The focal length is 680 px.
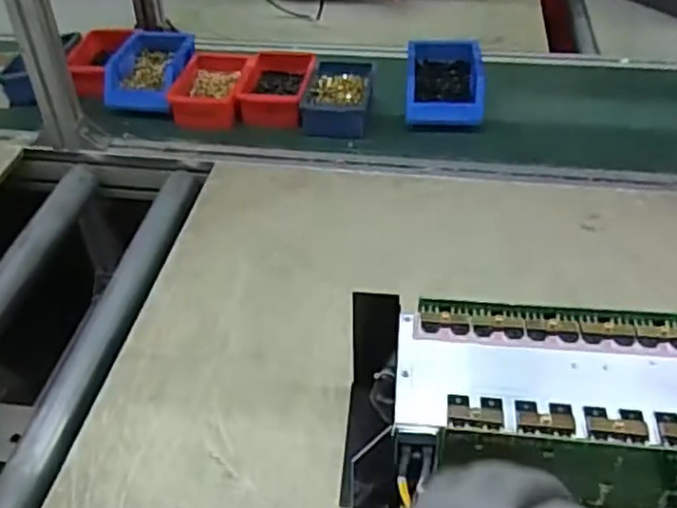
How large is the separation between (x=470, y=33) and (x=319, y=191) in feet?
1.741

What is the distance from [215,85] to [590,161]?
1.820 feet

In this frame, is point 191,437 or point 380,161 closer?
point 191,437

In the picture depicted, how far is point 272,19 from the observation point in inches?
49.66

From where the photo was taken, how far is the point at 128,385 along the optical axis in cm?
64.3

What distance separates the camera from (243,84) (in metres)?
0.989

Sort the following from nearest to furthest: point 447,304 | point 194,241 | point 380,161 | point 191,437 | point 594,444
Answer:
1. point 594,444
2. point 447,304
3. point 191,437
4. point 194,241
5. point 380,161

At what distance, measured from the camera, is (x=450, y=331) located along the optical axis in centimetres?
52.6

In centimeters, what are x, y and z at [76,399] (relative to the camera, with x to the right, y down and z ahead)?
(-26.1, 14.5, 66.6)

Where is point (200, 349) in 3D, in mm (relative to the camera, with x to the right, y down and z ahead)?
(-138, 96, 675)

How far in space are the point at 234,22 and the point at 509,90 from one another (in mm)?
565

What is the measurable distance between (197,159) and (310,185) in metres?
0.182

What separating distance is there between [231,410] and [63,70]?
0.545 metres

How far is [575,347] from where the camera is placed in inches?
20.36

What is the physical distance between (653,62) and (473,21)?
0.315 metres

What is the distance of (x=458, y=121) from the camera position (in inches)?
37.42

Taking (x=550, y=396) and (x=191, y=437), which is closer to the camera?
(x=550, y=396)

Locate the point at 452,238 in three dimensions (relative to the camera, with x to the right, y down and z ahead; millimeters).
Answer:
(132, -18, 795)

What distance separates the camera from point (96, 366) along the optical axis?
27.39 inches

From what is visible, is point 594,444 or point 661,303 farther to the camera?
point 661,303

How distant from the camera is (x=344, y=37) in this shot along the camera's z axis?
119.3cm

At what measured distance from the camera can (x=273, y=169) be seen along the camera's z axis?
0.887m

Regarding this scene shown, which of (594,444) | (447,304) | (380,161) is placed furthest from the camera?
(380,161)
